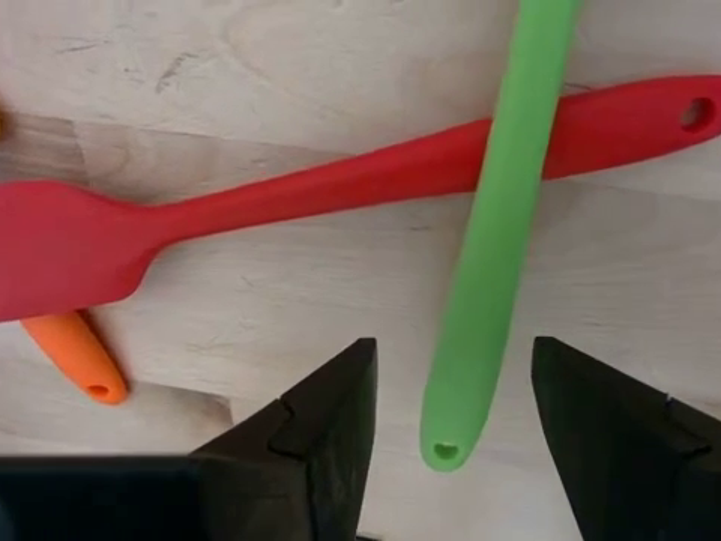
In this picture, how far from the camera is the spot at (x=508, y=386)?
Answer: 0.154 m
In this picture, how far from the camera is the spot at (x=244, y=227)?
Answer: 0.131 m
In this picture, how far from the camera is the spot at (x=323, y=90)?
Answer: 0.119 m
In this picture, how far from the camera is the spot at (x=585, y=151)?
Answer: 0.104 m
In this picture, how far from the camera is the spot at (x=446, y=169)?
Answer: 0.111 m
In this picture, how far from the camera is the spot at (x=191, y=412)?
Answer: 0.191 m
